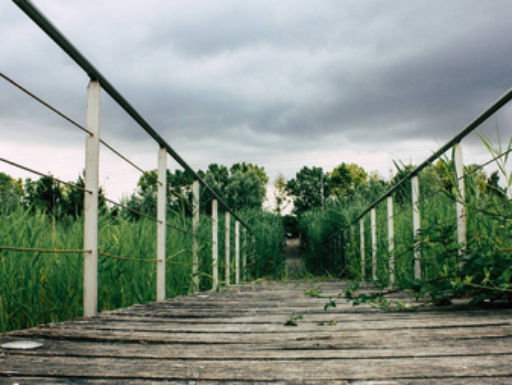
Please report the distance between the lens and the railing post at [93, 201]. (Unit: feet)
7.4 feet
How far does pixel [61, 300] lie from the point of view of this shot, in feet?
8.0 feet
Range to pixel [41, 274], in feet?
7.9 feet
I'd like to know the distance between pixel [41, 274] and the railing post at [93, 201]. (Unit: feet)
1.6 feet
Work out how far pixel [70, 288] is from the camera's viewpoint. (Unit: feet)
8.1 feet
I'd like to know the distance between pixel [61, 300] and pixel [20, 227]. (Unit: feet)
1.3 feet
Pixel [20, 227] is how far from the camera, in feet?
8.1 feet
